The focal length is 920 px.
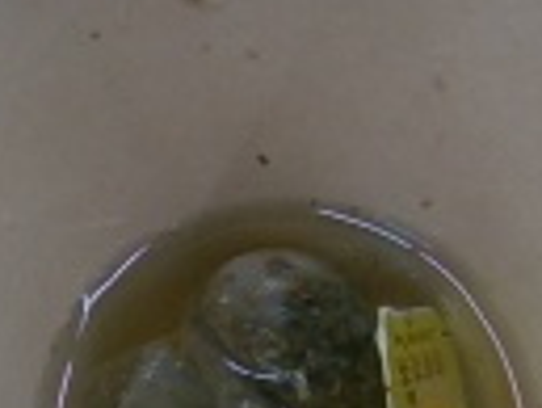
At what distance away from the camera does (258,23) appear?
0.267 feet

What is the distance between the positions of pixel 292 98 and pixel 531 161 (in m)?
0.022

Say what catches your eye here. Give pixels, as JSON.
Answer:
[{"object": "cup", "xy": [308, 246]}]

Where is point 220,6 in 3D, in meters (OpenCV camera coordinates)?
(-0.005, -0.017, 0.079)

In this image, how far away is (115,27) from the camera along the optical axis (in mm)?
77

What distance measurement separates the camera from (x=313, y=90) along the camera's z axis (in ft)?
0.285

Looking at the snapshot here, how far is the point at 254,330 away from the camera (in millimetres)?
90

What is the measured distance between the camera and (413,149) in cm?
8.9

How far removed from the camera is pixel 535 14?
7.4 centimetres

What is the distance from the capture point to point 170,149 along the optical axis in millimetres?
88

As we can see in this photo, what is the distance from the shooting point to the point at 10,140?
0.074 metres

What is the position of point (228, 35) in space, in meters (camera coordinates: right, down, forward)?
(-0.004, -0.015, 0.082)

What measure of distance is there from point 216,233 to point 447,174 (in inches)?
0.95

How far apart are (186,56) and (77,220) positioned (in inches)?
0.73
